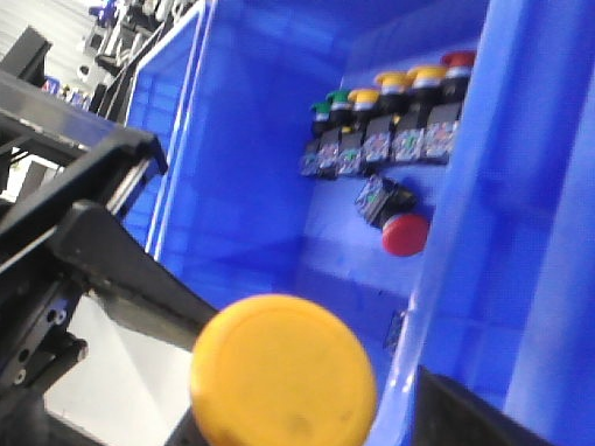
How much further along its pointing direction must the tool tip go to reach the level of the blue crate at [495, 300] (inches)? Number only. 3.3
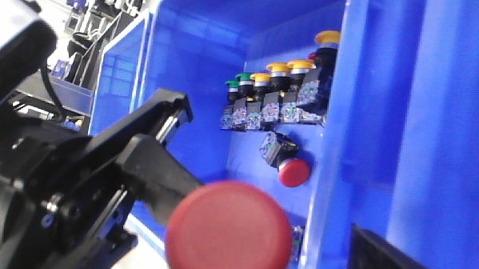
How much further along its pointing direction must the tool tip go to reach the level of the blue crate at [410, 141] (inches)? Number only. 2.1
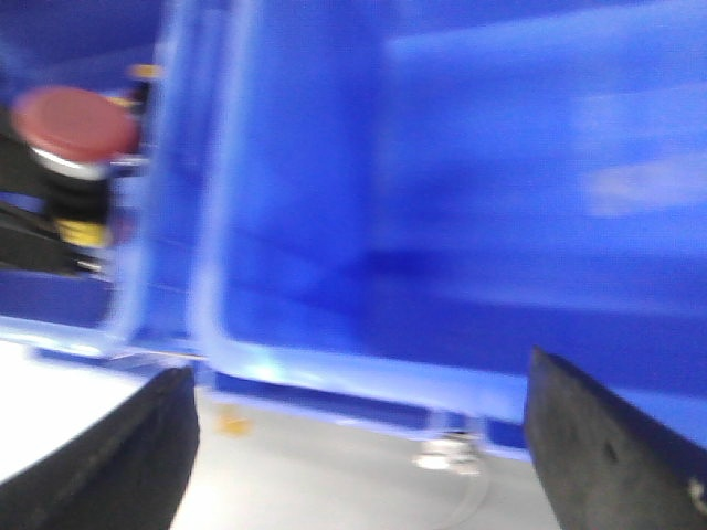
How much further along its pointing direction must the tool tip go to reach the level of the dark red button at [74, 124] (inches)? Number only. 3.9
